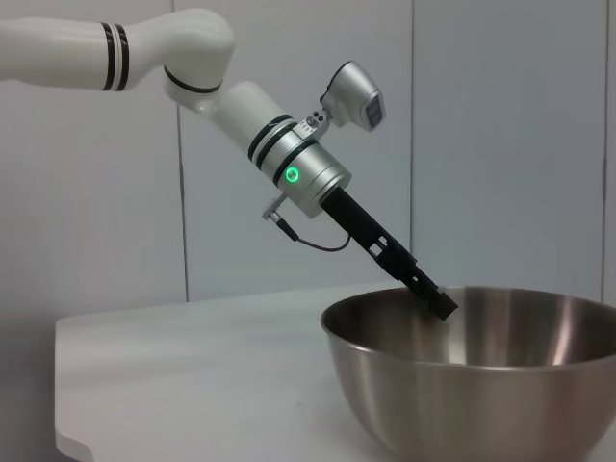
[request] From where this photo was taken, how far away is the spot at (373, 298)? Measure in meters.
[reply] 0.555
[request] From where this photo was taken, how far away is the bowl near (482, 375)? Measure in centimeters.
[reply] 37.7
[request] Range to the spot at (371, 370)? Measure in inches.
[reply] 16.5
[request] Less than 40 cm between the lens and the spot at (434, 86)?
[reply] no
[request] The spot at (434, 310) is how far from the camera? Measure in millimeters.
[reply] 538
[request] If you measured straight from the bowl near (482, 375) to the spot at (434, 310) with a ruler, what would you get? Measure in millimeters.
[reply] 162
